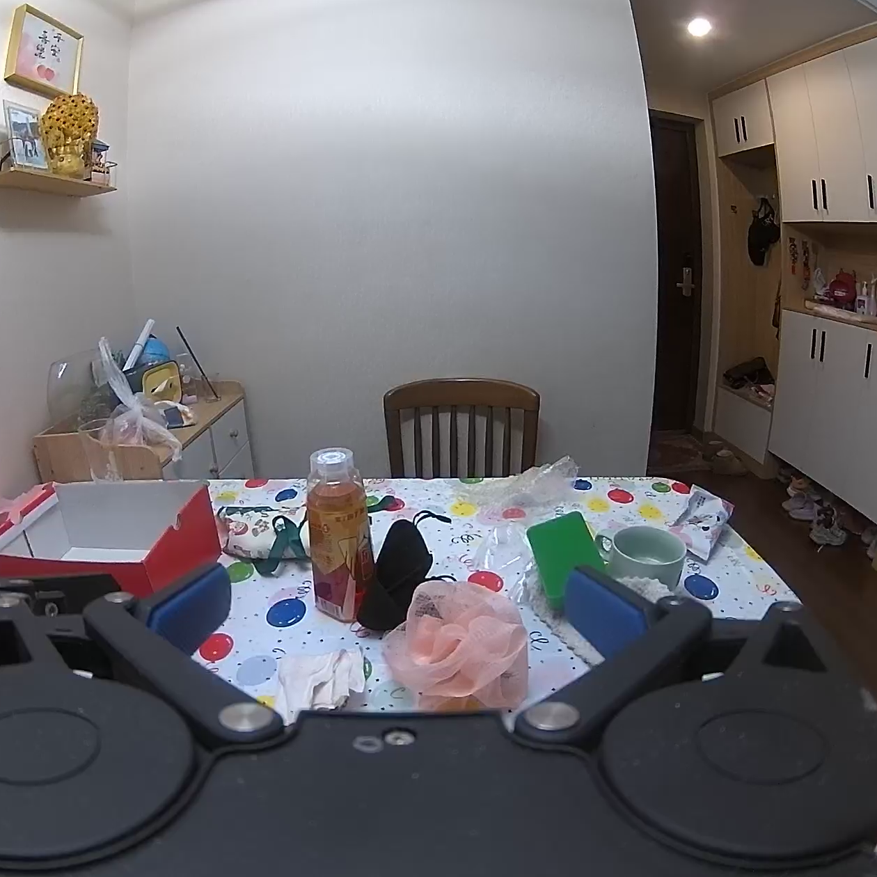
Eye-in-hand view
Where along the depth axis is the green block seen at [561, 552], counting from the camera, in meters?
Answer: 0.524
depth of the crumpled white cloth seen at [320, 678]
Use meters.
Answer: 0.425
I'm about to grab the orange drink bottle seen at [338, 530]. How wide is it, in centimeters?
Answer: 6.8
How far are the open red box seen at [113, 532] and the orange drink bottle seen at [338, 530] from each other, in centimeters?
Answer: 40.3
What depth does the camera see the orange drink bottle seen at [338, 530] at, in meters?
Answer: 0.500
